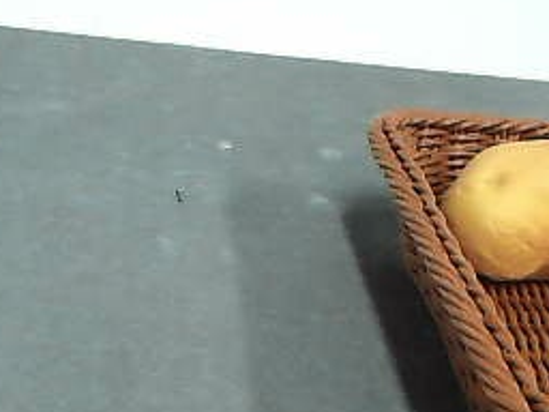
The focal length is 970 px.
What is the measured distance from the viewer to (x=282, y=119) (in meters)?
0.626

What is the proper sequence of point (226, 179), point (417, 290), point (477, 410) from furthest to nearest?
point (226, 179) → point (417, 290) → point (477, 410)

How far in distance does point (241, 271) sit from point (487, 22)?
1.347 ft

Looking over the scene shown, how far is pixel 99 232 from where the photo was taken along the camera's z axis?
1.470 feet

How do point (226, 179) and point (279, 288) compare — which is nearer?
point (279, 288)

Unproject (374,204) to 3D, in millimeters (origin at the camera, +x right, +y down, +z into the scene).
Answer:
(53, 0, 523)

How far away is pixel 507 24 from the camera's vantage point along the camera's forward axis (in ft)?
2.523

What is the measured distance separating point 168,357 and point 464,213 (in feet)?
0.479

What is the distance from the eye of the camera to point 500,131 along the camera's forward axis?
485 mm

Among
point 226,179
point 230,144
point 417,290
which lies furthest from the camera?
point 230,144

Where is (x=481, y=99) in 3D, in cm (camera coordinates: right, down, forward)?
(14.9, -7.5, 72.9)

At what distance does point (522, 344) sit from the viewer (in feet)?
1.292

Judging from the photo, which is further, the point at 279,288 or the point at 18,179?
the point at 18,179

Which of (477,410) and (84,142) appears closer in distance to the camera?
(477,410)

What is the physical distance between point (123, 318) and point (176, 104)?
0.862ft

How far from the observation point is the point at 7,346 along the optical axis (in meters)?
0.354

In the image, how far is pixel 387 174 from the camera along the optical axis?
1.339 ft

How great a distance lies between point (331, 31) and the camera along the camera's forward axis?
75.2 cm

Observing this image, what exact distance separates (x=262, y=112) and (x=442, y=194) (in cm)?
18.5

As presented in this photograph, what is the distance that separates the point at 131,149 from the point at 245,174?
0.215 ft

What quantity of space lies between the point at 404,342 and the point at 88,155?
0.710ft

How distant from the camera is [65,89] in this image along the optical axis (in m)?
0.618

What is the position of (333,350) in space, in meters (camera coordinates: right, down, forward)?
(0.024, 0.058, 0.385)
